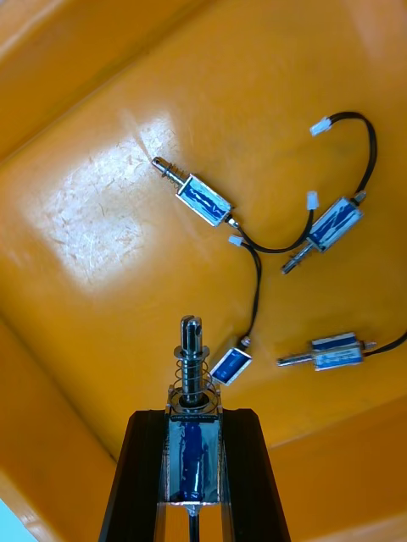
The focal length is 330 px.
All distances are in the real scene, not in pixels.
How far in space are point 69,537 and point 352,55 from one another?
1.061 feet

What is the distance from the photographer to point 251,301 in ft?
0.707

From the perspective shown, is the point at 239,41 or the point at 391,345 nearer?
the point at 239,41

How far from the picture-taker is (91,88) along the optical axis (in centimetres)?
18.7

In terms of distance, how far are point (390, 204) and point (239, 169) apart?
0.291 feet

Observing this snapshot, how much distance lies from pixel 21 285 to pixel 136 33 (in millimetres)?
172

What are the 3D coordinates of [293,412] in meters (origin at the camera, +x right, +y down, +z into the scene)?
(0.070, 0.107, 0.236)

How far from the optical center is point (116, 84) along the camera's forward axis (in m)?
0.188

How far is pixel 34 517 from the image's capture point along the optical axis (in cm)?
19.7

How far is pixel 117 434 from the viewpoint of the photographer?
258mm

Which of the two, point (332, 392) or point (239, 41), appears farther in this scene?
point (332, 392)

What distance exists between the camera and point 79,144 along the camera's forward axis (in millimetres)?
200

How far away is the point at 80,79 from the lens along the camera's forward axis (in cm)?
17.6

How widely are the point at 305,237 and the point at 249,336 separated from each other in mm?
78

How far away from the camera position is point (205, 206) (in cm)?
18.9

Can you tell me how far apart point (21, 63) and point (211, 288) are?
6.03 inches

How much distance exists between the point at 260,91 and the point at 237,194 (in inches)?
2.23

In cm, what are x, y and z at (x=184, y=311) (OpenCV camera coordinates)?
(-0.7, 3.2, 22.2)

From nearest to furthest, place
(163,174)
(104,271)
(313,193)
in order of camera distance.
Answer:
(313,193), (163,174), (104,271)

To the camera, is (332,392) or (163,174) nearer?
(163,174)

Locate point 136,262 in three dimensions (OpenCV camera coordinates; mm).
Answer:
(-38, 0, 216)

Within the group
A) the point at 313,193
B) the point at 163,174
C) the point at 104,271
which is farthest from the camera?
the point at 104,271

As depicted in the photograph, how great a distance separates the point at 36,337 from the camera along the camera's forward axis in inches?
9.45
